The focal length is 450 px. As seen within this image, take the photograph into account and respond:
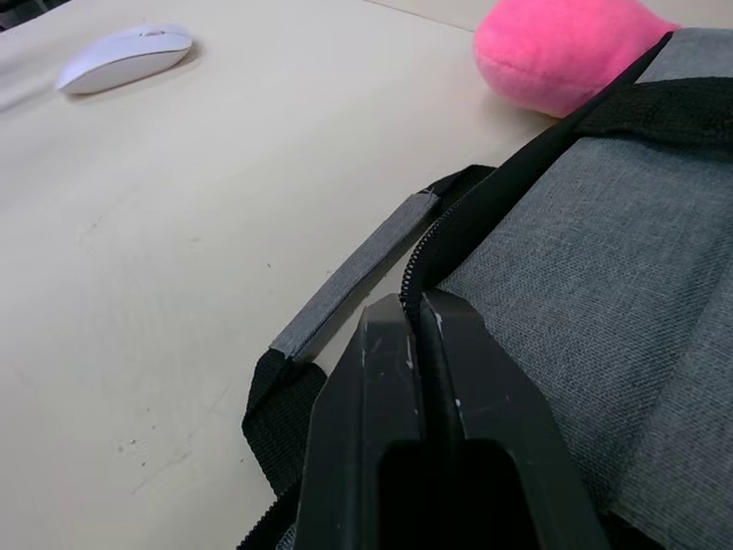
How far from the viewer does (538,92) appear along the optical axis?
0.206 m

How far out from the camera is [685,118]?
0.127m

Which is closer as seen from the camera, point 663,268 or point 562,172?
point 663,268

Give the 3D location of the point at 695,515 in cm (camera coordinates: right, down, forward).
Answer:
(4.8, 3.6, 6.5)

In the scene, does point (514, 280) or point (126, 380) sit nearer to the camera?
point (514, 280)

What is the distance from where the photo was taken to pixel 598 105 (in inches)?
5.73

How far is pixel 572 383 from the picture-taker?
83 millimetres

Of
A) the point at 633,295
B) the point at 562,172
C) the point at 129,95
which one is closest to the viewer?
the point at 633,295

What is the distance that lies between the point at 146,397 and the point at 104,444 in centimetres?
1.9

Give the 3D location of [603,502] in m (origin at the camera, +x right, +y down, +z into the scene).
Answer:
(0.037, 0.037, 0.070)

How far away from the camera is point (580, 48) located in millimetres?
196

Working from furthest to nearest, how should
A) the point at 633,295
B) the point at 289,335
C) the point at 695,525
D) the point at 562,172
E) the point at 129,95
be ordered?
1. the point at 129,95
2. the point at 289,335
3. the point at 562,172
4. the point at 633,295
5. the point at 695,525

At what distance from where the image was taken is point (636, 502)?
2.70 inches

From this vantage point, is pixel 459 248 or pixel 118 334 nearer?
pixel 459 248

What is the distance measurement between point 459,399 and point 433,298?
28 millimetres

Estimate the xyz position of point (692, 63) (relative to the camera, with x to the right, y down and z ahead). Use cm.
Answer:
(11.0, -7.0, 15.2)

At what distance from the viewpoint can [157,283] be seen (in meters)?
0.198

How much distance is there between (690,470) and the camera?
0.069 meters

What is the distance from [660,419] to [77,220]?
10.40 inches

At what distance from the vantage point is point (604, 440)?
7.5 centimetres

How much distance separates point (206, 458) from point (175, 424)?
0.019 metres

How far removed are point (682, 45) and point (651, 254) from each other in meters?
0.112
